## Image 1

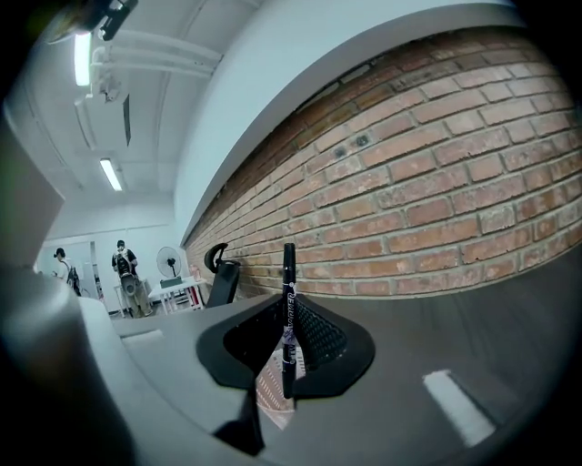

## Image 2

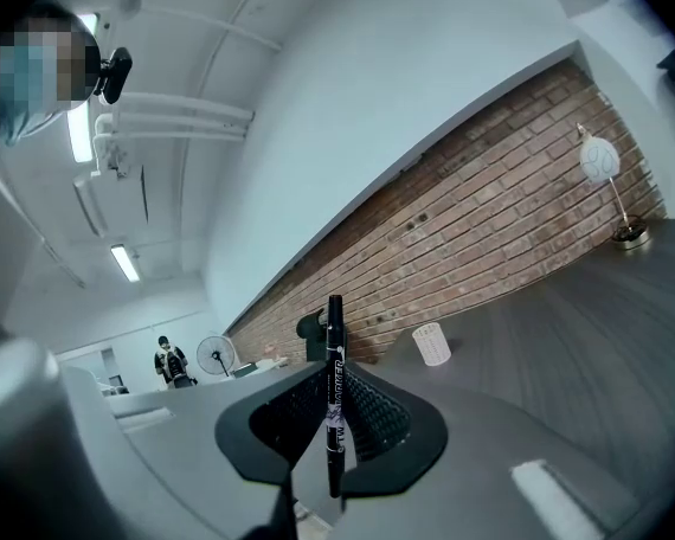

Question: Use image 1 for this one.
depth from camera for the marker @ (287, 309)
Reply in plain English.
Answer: Looks like 10.0 cm.

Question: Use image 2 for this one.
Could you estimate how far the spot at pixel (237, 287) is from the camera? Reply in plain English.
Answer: I'd estimate 202.6 cm.

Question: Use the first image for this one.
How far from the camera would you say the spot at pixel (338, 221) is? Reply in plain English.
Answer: Around 39.8 cm.

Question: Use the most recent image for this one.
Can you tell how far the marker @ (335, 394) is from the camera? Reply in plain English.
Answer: 9.4 cm from the camera.

